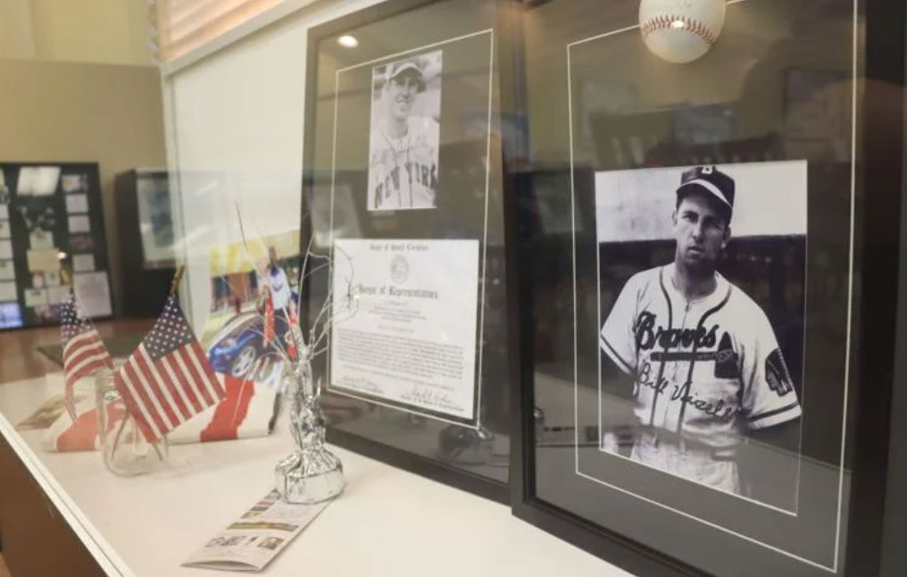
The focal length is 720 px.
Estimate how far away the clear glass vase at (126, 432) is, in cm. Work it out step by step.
Opposite edges: (98, 373), (151, 472)
True span ≈ 16.3 cm
Span in the image = √((151 − 98)² + (472 − 373)²) = 112 px
Distance from the camera = focal length × true span / span in the image = 720 × 16.3 / 112 = 104.8 cm
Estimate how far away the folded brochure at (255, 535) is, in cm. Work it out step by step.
Opposite edges: (182, 564), (328, 501)
True span ≈ 17.2 cm
Span in the image = √((328 − 182)² + (564 − 501)²) = 159 px
Distance from the camera = focal length × true span / span in the image = 720 × 17.2 / 159 = 77.9 cm
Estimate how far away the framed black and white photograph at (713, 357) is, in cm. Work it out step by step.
Opposite edges: (709, 164), (709, 488)
True span ≈ 27.8 cm
Span in the image = 488 − 164 = 324 px
Distance from the camera = focal length × true span / span in the image = 720 × 27.8 / 324 = 61.8 cm
